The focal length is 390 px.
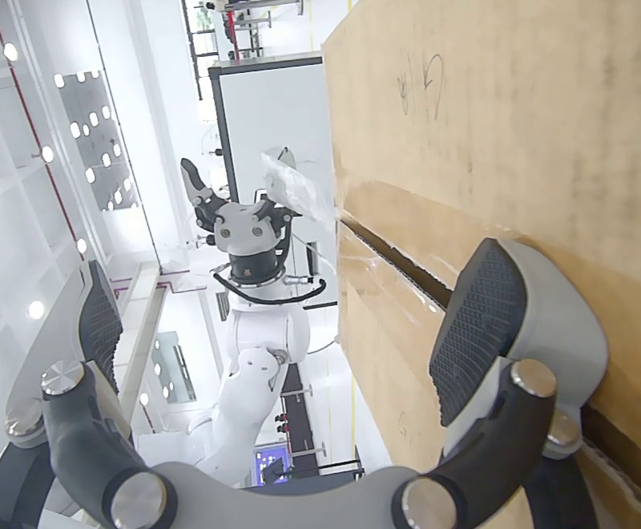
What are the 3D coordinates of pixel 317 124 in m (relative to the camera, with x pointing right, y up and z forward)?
(-0.004, 0.329, 0.945)

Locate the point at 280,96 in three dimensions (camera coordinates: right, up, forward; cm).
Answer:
(-9.3, 38.3, 89.5)

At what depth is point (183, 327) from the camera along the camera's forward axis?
242.65 inches

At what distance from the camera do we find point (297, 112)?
922mm

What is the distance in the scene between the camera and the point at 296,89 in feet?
2.94

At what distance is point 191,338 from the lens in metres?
6.20

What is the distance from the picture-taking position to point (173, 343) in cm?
620.6

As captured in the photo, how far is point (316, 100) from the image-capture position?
91.8 centimetres

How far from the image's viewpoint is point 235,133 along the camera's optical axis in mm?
913

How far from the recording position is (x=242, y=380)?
0.49 metres

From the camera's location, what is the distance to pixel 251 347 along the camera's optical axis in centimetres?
49.8

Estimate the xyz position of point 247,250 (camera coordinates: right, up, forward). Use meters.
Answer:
(-0.082, 0.009, 0.444)
